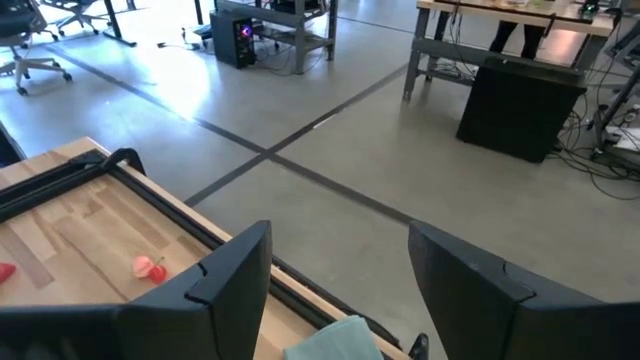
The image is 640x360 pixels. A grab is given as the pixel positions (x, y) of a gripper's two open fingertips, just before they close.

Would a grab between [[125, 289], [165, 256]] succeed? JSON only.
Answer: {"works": true}

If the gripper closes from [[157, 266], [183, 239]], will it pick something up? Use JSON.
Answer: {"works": false, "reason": "finger_hits_object"}

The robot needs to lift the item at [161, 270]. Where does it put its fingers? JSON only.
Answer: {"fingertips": [[144, 287], [153, 256]]}

